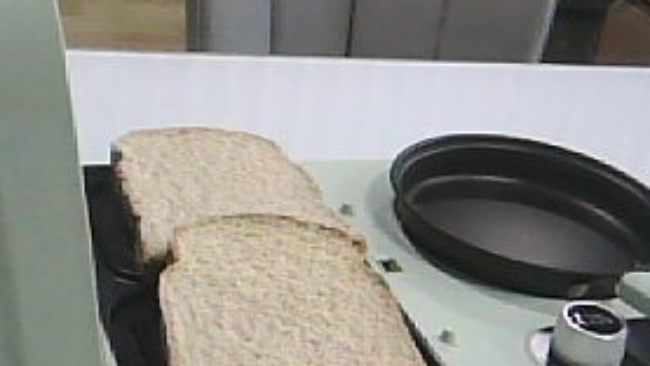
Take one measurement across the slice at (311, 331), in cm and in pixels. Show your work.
Physical span ≈ 10.2 cm
Endpoints: (167, 339), (406, 326)
Apparent span = √((406 - 167)² + (339 - 326)²) = 239 px
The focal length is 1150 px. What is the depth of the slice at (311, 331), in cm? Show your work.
Distance from the camera = focal length · physical span / apparent span = 1150 · 10.2 / 239 = 49.1 cm
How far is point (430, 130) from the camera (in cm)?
90.7
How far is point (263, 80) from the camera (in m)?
0.929
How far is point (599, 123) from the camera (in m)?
0.996
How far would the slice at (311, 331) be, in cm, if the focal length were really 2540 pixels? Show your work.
Distance from the camera = focal length · physical span / apparent span = 2540 · 10.2 / 239 = 108.4 cm
